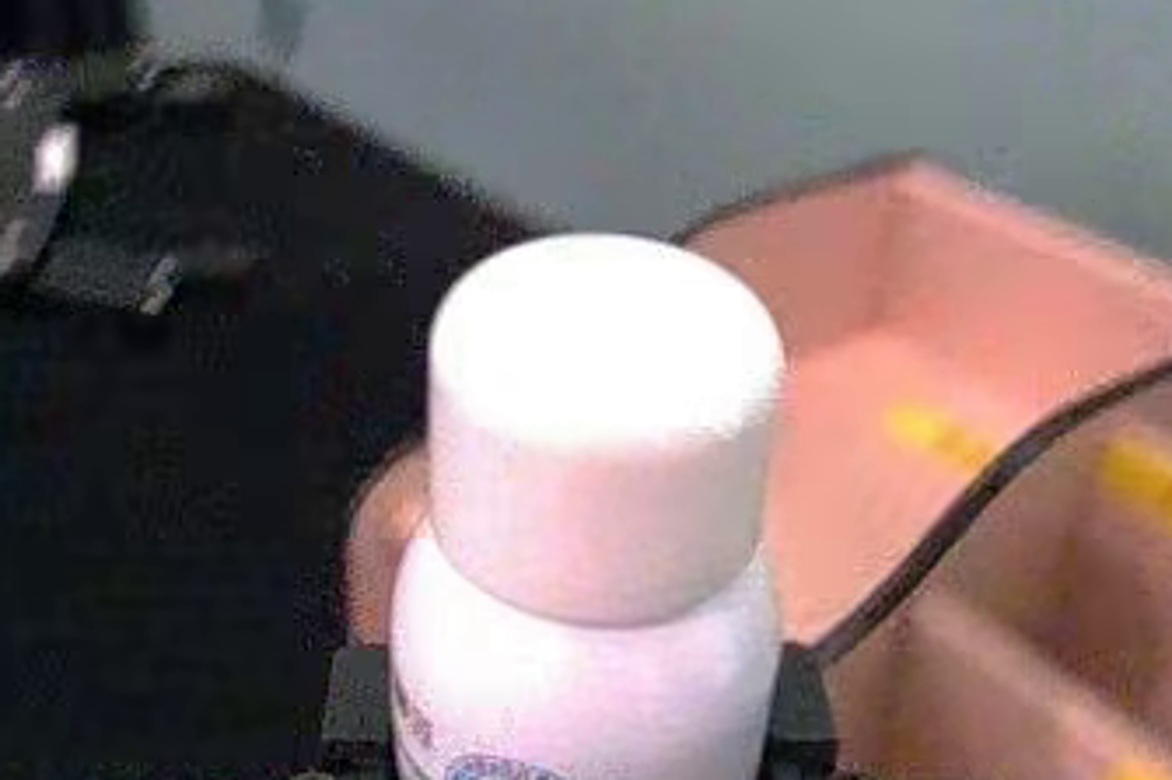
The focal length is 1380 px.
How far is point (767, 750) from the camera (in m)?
0.145
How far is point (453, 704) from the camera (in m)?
0.130
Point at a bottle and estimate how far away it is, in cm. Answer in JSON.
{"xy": [582, 641], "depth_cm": 12.5}
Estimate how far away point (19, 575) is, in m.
0.441
